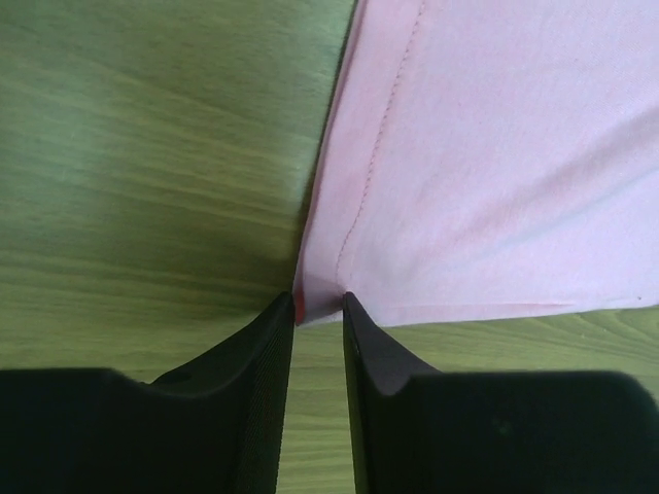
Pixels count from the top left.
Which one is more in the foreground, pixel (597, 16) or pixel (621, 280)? pixel (597, 16)
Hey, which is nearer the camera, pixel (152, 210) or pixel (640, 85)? pixel (152, 210)
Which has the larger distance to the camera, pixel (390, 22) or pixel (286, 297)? pixel (286, 297)
